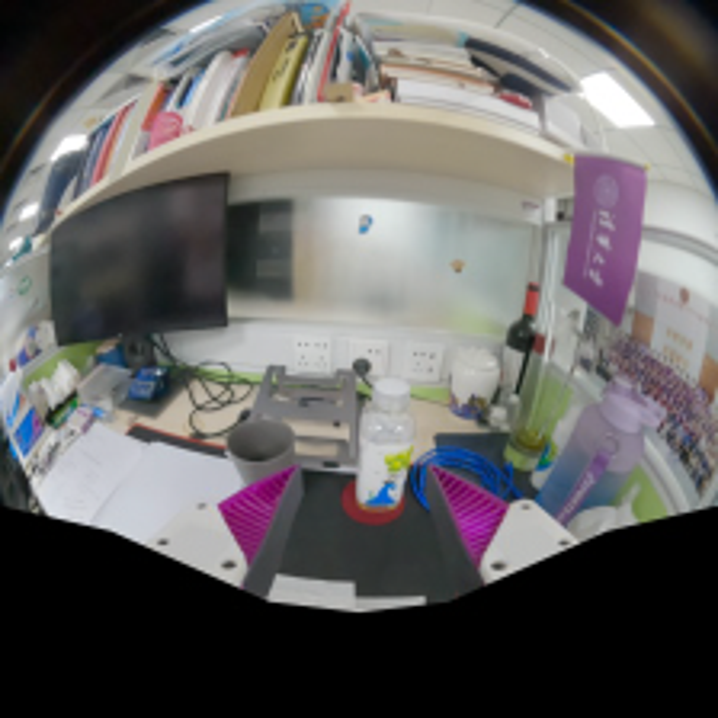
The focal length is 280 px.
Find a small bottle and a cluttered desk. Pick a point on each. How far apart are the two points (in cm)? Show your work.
Small bottle: at (386, 450), depth ≈ 26.8 cm
Cluttered desk: at (145, 475), depth ≈ 31.8 cm
Difference in the image plane ≈ 38.8 cm
Depth difference = 31.8 − 26.8 = 5.0 cm
Distance = √(difference in the image plane² + depth difference²) = √(38.8² + 5.0²) = 39.1 cm
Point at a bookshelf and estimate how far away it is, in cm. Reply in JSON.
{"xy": [306, 136], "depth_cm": 28.7}
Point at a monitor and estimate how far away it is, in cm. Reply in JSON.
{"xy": [142, 258], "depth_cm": 42.0}
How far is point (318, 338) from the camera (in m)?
0.57
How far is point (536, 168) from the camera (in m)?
0.28
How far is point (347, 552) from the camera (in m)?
0.27
